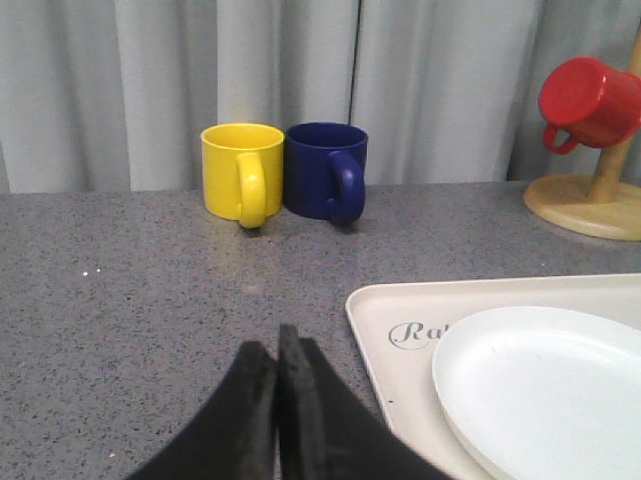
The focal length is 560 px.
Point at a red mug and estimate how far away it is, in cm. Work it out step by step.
Location: (588, 100)
Edges: (589, 57), (589, 146)
Apparent size = 146 - 57 = 89 px
Actual size ~ 8.2 cm
Distance from the camera = focal length * actual size / apparent size = 560 * 8.2 / 89 = 51.6 cm
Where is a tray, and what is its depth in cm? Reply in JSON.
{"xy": [400, 321], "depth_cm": 44.2}
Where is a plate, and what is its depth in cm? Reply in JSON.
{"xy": [538, 384], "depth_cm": 38.0}
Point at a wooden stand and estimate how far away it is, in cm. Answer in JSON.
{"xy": [599, 205], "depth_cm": 61.2}
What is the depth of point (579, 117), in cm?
51.2
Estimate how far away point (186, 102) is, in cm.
63.5
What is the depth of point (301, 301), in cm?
46.6
